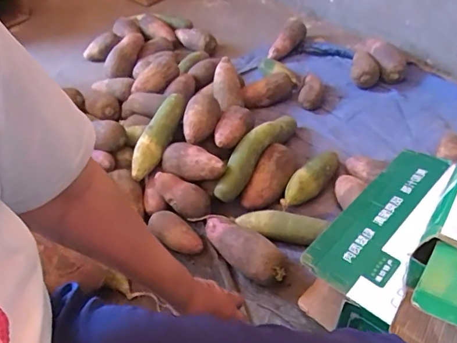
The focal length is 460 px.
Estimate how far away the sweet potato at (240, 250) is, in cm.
86.0
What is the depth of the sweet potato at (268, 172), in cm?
98.5
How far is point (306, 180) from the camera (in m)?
0.97
